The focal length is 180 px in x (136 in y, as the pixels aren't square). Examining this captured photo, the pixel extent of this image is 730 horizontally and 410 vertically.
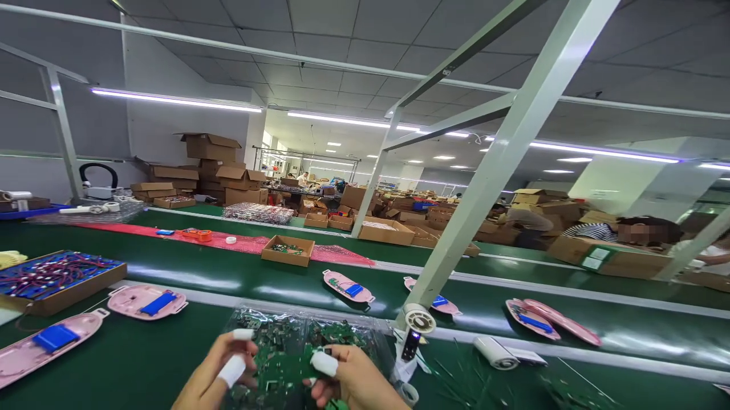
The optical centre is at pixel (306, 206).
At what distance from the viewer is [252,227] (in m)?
1.328

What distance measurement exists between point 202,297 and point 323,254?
0.551m

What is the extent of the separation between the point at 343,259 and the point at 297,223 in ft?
2.010

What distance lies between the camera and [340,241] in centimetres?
121.0

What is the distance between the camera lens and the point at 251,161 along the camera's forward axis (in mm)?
3940

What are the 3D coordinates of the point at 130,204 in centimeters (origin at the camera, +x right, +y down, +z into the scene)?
(-124.1, -1.5, 126.7)

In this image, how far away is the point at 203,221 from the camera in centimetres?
126.4

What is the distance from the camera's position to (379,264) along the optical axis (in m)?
0.884

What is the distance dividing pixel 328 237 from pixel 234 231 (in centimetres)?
69.3

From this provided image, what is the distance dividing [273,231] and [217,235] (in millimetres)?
482

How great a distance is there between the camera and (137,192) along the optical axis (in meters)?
1.388

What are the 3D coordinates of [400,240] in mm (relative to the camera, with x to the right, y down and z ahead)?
(625, 303, 1194)

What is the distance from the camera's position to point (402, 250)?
4.092 ft

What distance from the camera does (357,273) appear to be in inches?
47.07

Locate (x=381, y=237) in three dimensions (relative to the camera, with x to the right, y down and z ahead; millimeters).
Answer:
(500, 272, 1187)

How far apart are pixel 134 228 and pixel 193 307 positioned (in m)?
0.778

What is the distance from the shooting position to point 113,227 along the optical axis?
913 millimetres
